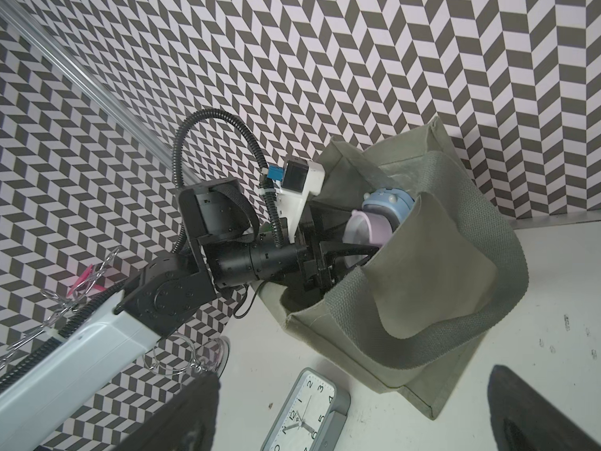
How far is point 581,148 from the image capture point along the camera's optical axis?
32.2 cm

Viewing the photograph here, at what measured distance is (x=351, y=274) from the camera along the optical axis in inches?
7.83

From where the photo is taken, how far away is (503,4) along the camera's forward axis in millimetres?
270

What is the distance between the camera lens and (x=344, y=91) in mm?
428

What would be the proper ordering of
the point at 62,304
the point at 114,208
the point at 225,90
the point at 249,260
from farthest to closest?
1. the point at 114,208
2. the point at 62,304
3. the point at 225,90
4. the point at 249,260

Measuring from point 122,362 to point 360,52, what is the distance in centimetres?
45.8

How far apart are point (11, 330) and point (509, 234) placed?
33.00 inches

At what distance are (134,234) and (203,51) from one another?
1.578ft

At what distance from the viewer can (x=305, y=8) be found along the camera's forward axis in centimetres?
36.6

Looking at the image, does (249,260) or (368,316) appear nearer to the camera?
(368,316)

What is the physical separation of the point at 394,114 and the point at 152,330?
0.423 metres

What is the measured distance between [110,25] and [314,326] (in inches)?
26.03

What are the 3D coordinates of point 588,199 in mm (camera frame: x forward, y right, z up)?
(364, 441, 37)

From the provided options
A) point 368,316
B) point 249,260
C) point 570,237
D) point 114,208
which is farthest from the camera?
point 114,208

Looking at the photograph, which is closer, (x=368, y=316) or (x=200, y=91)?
(x=368, y=316)

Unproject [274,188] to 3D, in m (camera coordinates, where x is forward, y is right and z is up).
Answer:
(0.312, -0.028, 0.039)

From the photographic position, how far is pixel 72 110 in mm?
685

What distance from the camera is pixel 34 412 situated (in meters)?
0.271

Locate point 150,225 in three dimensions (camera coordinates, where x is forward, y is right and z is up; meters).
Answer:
(0.784, -0.411, -0.001)

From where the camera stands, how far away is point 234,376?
24.05 inches

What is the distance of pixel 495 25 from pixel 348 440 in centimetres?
53.8

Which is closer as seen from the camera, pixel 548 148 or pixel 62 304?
pixel 548 148

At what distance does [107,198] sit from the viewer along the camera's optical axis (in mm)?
717
